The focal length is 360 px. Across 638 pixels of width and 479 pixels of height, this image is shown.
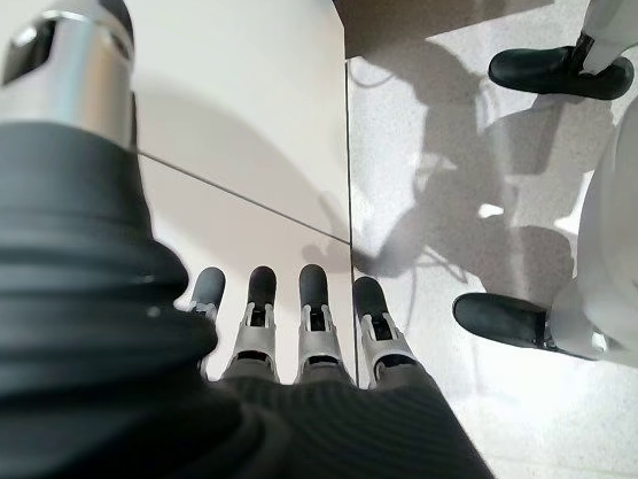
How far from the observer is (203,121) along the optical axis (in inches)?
9.09

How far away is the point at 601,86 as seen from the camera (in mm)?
522

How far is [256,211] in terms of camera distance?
11.37 inches

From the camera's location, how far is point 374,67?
0.62 metres

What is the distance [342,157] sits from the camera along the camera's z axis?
0.52 m

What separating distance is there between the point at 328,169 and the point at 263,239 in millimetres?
197

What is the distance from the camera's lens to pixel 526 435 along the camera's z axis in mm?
496

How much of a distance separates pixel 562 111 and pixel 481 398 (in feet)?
1.32

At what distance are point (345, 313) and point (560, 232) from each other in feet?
0.99

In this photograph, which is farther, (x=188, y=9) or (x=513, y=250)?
(x=513, y=250)

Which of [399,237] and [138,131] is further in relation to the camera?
[399,237]

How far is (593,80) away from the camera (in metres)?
0.52

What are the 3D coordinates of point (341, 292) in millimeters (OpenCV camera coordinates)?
(27, 67, 473)

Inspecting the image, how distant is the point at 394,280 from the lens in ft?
1.82

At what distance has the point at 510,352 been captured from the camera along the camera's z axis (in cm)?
51.4

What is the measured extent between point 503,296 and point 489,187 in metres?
0.15

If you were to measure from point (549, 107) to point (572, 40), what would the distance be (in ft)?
0.35

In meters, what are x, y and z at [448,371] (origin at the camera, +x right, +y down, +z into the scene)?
(0.166, 0.172, 0.523)

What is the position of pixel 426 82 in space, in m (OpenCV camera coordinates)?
(0.172, -0.257, 0.593)

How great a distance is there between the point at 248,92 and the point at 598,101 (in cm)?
50.4
